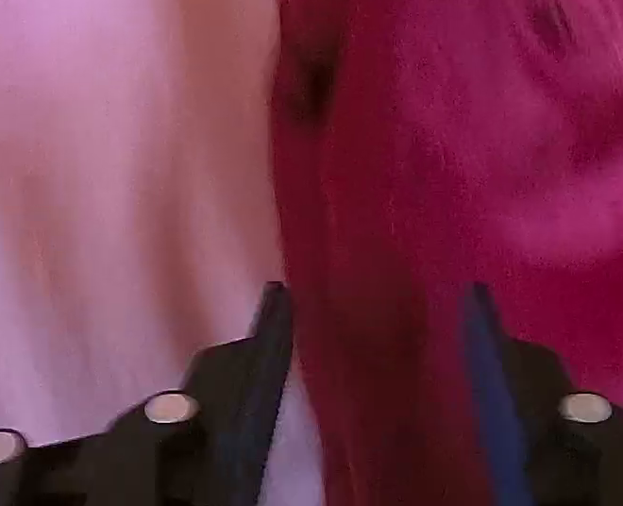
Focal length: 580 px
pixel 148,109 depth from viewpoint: 149 mm.
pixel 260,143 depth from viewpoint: 165 mm.
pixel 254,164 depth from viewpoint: 161 mm.
